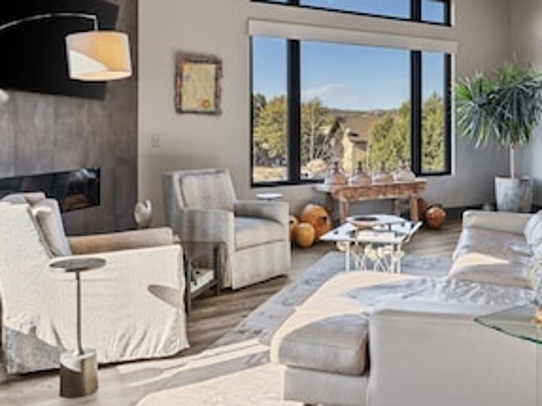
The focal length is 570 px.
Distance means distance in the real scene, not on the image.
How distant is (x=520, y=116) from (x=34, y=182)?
5560mm

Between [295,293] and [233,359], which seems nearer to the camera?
[233,359]

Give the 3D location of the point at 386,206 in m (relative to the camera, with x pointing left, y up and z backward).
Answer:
(-1.49, -0.03, -7.26)

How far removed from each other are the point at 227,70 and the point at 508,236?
340 cm

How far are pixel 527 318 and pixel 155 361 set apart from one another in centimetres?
210

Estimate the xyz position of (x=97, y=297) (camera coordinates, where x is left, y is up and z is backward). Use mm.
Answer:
(919, -490, -3351)

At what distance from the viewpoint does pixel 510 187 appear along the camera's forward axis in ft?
23.2

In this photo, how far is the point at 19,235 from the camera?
3.28 metres

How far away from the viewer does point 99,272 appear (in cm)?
333

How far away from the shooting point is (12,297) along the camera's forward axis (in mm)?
3339

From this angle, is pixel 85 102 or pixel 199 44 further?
pixel 199 44

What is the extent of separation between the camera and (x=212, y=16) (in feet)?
19.6

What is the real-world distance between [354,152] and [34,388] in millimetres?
4682

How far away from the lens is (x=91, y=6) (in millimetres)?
4729

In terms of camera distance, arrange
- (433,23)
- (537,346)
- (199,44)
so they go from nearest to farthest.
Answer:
(537,346), (199,44), (433,23)

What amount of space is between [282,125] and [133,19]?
6.46 feet

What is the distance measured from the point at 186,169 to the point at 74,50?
2.60m

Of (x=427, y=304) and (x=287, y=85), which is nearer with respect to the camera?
(x=427, y=304)

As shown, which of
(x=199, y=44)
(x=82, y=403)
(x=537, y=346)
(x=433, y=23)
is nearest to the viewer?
(x=537, y=346)

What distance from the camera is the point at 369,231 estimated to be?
473 centimetres

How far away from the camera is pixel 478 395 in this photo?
2.31 metres

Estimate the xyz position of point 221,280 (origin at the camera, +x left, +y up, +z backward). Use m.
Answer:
(0.36, -0.58, -4.68)

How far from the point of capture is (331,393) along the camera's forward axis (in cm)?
256
